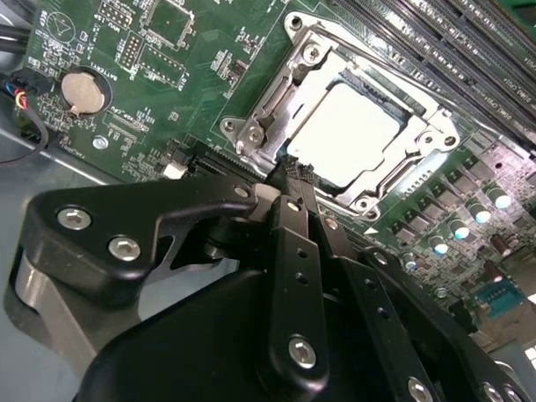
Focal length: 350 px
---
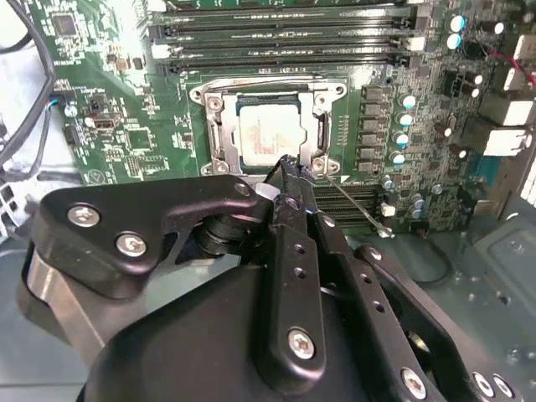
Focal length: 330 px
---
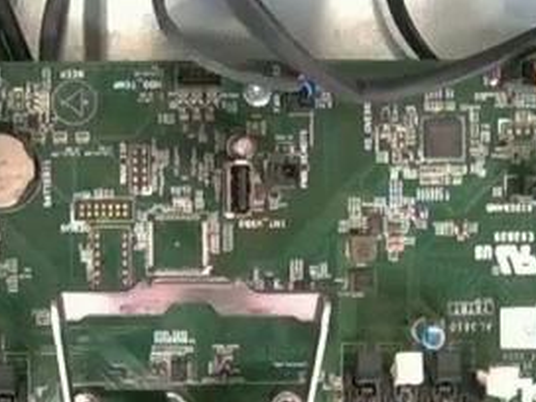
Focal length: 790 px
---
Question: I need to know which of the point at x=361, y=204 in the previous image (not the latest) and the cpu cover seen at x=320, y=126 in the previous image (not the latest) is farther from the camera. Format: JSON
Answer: {"value": "point at x=361, y=204 in the previous image (not the latest)"}

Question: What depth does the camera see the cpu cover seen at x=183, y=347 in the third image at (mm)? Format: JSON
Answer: {"value_mm": 216}

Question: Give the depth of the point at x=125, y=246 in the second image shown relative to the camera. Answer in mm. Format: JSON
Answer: {"value_mm": 68}

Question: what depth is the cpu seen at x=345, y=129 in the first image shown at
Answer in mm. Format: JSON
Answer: {"value_mm": 162}

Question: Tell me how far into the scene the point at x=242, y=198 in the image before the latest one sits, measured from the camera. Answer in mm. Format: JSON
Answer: {"value_mm": 109}

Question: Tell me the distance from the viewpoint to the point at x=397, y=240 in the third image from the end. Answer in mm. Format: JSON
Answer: {"value_mm": 209}

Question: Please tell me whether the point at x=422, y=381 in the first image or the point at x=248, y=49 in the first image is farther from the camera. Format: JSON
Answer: {"value": "point at x=248, y=49 in the first image"}

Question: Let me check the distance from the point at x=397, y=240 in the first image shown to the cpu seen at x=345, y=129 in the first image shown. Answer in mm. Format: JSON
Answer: {"value_mm": 85}

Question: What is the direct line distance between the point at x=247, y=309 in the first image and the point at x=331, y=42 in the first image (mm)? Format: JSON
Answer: {"value_mm": 118}

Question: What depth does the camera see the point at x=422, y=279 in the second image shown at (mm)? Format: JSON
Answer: {"value_mm": 232}

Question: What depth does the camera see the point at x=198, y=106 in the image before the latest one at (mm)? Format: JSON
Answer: {"value_mm": 223}

